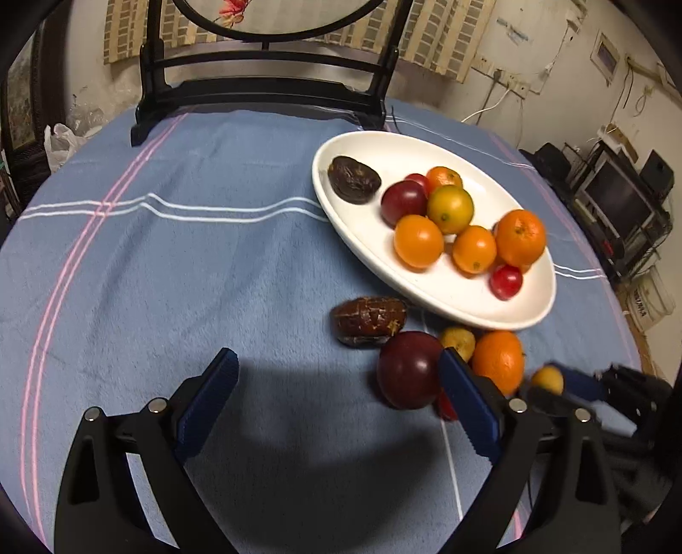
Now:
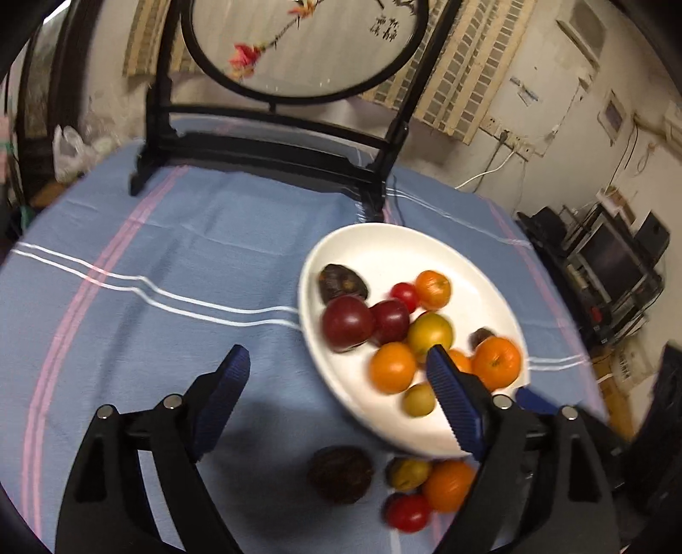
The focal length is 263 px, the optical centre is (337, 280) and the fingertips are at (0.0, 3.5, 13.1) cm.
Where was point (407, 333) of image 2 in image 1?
[426, 208]
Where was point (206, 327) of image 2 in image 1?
[218, 227]
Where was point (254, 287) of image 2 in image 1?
[265, 190]
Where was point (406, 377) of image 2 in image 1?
[434, 246]
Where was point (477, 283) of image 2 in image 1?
[487, 185]
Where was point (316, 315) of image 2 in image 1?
[331, 197]
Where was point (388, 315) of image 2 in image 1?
[406, 192]
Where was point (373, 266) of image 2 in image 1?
[382, 167]
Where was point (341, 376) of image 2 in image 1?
[365, 241]
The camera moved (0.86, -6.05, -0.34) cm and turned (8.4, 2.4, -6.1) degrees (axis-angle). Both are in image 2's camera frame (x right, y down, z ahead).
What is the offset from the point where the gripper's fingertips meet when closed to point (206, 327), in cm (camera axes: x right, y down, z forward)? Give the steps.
In image 1: (218, 227)
Lens distortion: too large to triangulate
Estimated depth ~ 18.4 cm
Right of the camera ~ -10.2 cm
Down from the camera ~ 3.7 cm
Offset = (right, down, depth) - fingertips = (-10.2, 3.7, 18.4) - (0.0, 3.5, 13.1) = (-10.2, 0.2, 5.3) cm
Is that point where the fingertips would close? no
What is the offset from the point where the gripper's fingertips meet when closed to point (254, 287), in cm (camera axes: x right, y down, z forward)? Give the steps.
In image 1: (265, 190)
Lens distortion: too large to triangulate
Estimated depth ~ 22.7 cm
Right of the camera ~ -7.5 cm
Down from the camera ~ 0.6 cm
Offset = (right, down, depth) - fingertips = (-7.5, 0.6, 22.7) - (0.0, 3.5, 13.1) = (-7.5, -2.9, 9.6) cm
Is that point where the fingertips would close? no
